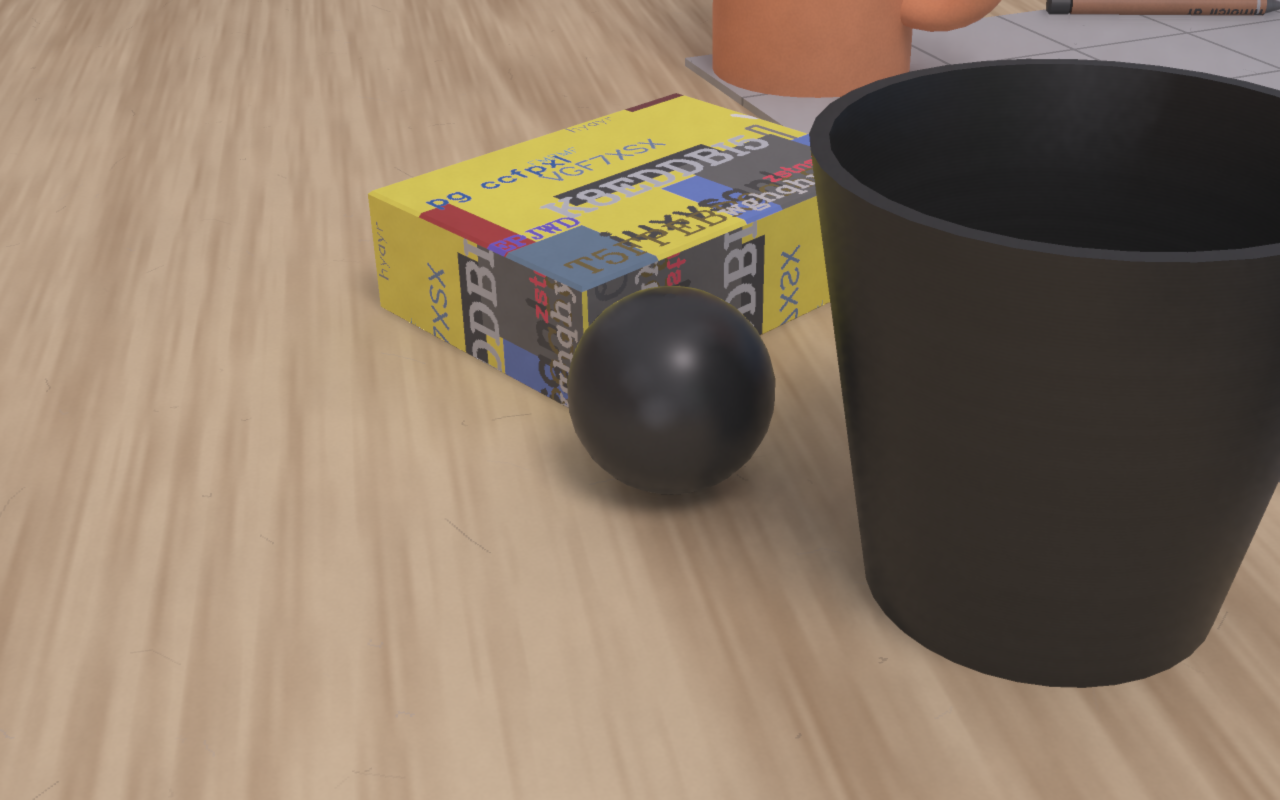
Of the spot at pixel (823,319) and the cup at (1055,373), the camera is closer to the cup at (1055,373).
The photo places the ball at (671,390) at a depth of 26 cm.
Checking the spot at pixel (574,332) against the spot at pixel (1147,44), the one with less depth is the spot at pixel (574,332).
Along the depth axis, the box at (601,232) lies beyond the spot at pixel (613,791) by 10 cm.
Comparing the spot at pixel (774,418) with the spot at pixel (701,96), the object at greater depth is the spot at pixel (701,96).
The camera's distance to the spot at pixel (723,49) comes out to 48 cm.
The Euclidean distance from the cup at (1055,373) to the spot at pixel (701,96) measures 31 cm.
